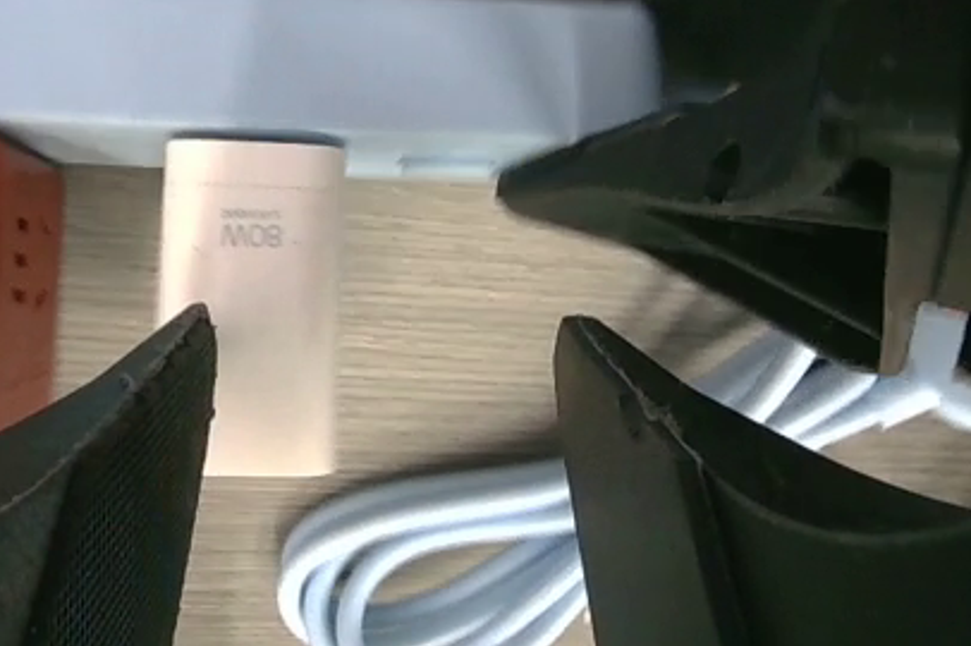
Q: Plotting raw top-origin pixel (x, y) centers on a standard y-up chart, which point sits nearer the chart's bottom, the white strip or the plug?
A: the white strip
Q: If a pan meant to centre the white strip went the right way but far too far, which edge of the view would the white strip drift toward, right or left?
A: right
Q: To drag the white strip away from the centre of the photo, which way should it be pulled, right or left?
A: left
